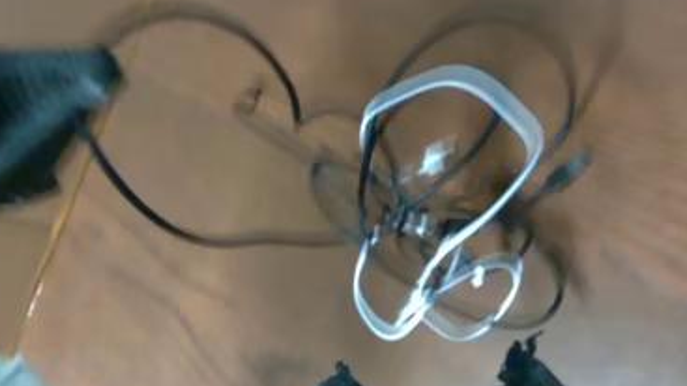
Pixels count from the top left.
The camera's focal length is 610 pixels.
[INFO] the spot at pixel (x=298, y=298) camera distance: 58.9 centimeters.
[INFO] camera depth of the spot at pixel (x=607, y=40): 43.2 centimeters.
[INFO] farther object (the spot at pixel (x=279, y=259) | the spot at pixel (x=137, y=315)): The spot at pixel (x=137, y=315).
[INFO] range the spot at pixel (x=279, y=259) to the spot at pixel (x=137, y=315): 25.1 centimeters.
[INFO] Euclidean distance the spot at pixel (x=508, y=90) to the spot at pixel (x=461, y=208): 10.3 centimeters.
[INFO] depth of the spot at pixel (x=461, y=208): 48.6 centimeters.
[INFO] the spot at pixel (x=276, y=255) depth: 62.5 centimeters.
